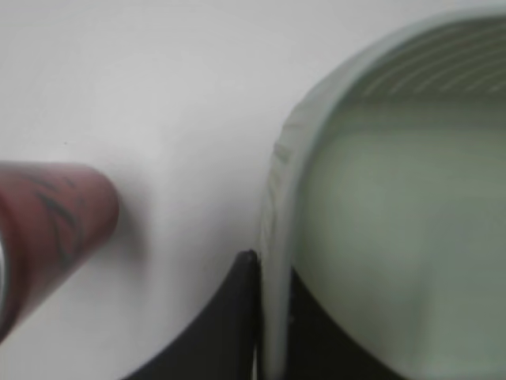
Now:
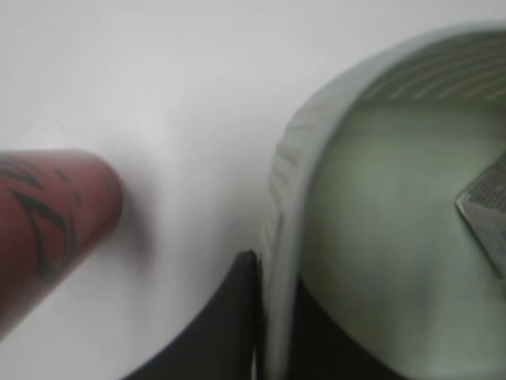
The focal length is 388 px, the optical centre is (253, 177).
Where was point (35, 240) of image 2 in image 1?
[54, 233]
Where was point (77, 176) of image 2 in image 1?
[82, 184]
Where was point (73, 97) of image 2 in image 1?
[73, 116]
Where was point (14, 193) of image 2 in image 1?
[36, 193]
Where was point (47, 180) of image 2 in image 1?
[60, 185]
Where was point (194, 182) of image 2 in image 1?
[185, 192]
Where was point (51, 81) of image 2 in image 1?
[54, 101]
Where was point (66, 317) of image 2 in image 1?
[64, 321]
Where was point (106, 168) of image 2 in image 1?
[104, 179]
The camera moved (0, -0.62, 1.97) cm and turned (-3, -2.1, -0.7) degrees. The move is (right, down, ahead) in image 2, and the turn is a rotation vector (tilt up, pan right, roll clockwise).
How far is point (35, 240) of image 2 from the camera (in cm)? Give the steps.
In image 1: (54, 233)
Lens distortion: small
Without the rotation = (54, 233) rotated by (3, 2.1, 0.7) degrees = (72, 209)
Disparity in x = 72 − 35 = 37 px
Pixels from centre = 72 − 253 = -181 px
Depth = (focal length × move right − pixels from centre × move ahead) / disparity = (388 × 0 − (-181) × 1.97) / 37 = (0 − (-356.57)) / 37 = 356.57 / 37 = 9.6 cm
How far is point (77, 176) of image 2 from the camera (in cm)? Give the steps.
In image 1: (82, 184)
Lens distortion: small
Without the rotation = (82, 184) rotated by (3, 2.1, 0.7) degrees = (99, 162)
Disparity in x = 99 − 77 = 22 px
Pixels from centre = 99 − 253 = -154 px
Depth = (focal length × move right − pixels from centre × move ahead) / disparity = (388 × 0 − (-154) × 1.97) / 22 = (0 − (-303.38)) / 22 = 303.38 / 22 = 13.8 cm
